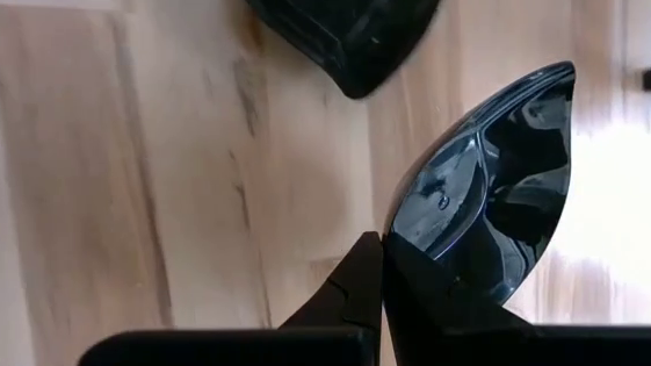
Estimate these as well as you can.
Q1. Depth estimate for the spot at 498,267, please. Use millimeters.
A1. 127

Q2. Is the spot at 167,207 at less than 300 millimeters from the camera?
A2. yes

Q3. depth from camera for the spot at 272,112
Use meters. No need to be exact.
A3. 0.16

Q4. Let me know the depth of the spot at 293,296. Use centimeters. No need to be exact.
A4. 16

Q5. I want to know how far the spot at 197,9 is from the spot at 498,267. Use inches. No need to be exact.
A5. 6

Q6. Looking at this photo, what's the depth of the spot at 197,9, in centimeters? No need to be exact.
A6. 14

